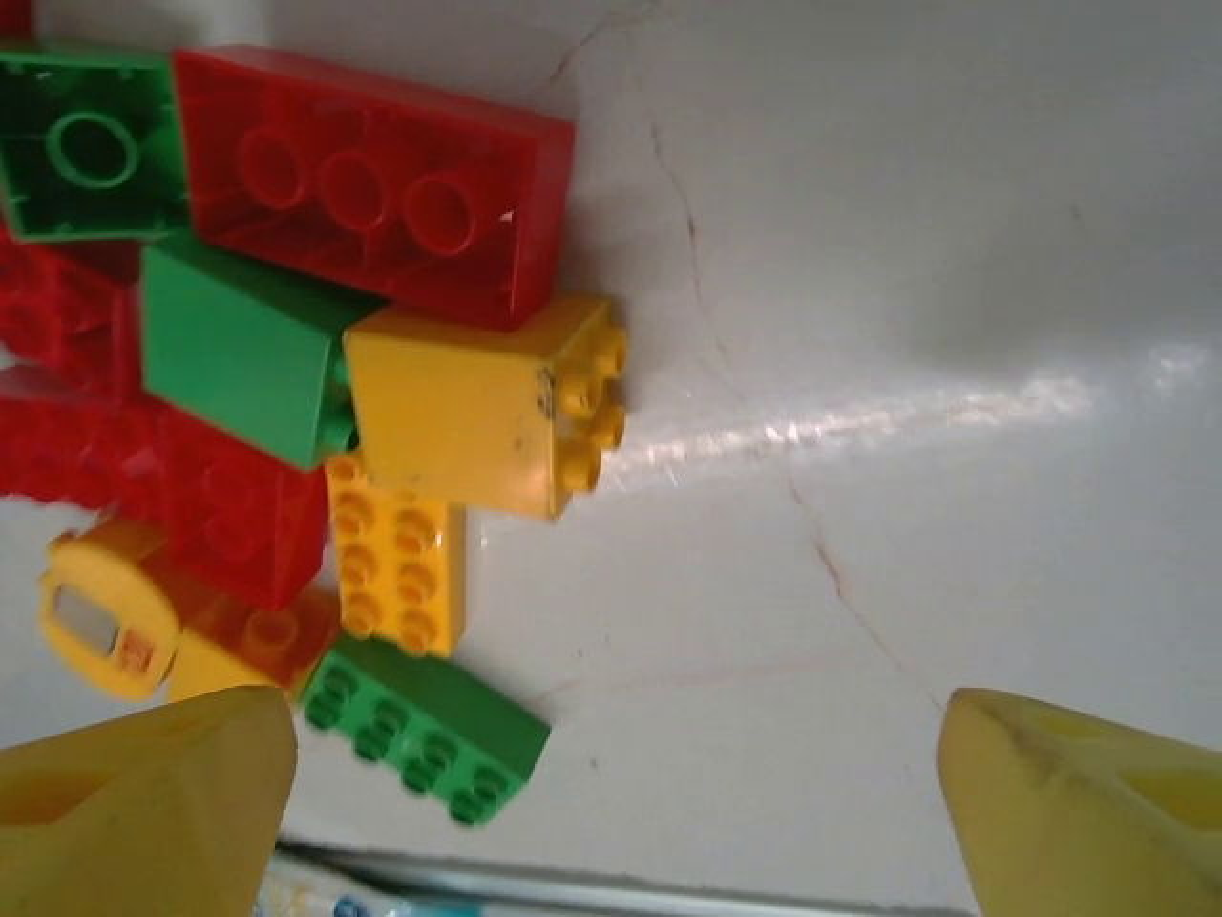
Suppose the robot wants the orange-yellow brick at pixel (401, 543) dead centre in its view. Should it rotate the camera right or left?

left

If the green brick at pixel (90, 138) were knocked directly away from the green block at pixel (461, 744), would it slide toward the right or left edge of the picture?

left

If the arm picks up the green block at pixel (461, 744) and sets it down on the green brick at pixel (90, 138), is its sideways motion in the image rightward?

no

